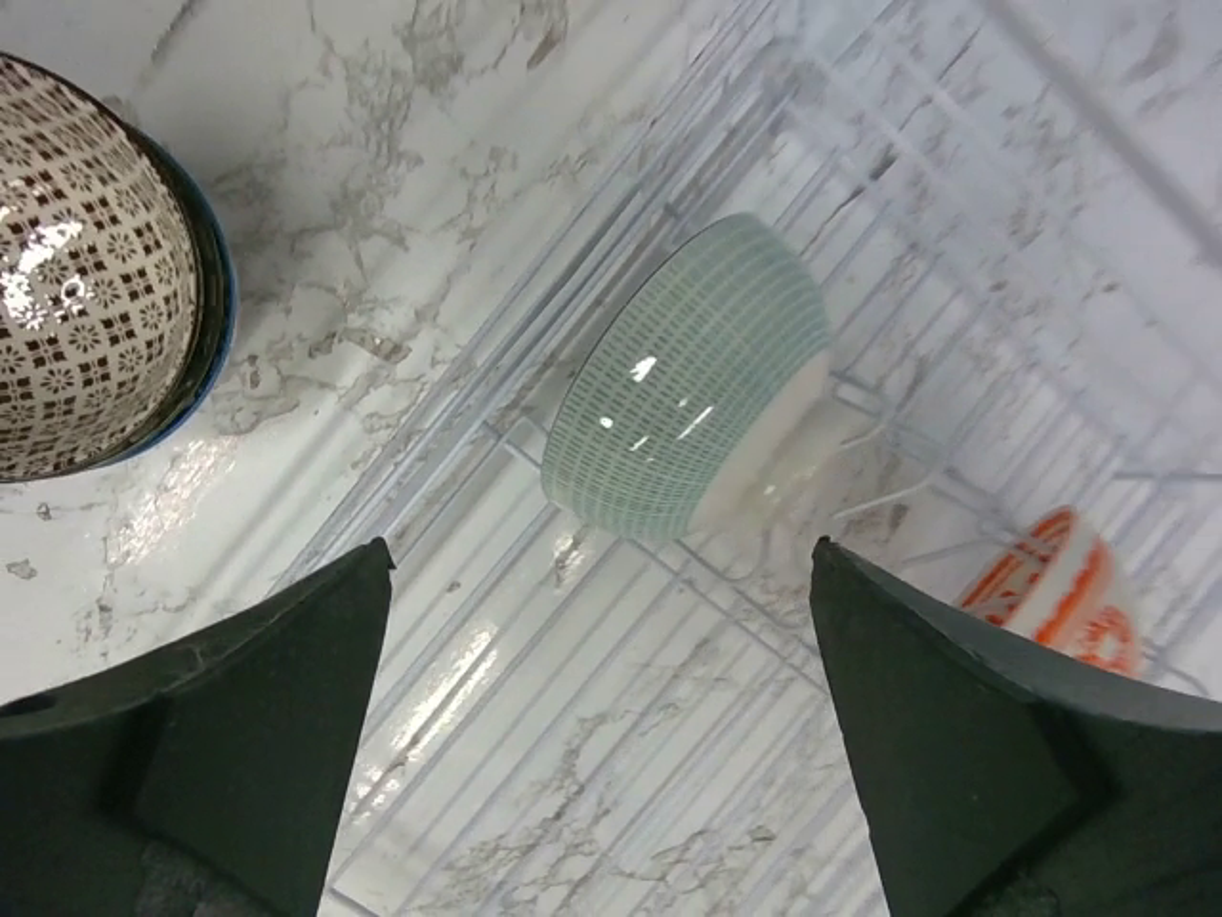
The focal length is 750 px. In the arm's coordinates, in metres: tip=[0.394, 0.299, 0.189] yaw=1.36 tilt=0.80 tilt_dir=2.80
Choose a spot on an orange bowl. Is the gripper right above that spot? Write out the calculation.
Orange bowl: at (1060, 581)
Going straight down, the gripper lands at: (565, 511)
Offset right in the picture ≈ 0.144 m
Offset up in the picture ≈ -0.021 m
Picture right, in the arm's axes = (cos(yaw), sin(yaw)) = (cos(1.36), sin(1.36)) = (0.209, 0.978)
Picture up, in the arm's axes = (-sin(yaw), cos(yaw)) = (-0.978, 0.209)
Move = offset right × picture right + offset up × picture up = 0.144 × (0.209, 0.978) + (-0.021) × (-0.978, 0.209) = (0.051, 0.136) m
Goal = tip + move = (0.394, 0.299) + (0.051, 0.136) = (0.445, 0.435) m
Length of the move = √(0.051² + 0.136²) = 0.145 m
Lined up (within 0.02 m)? 0.145 ≥ 0.02, so no
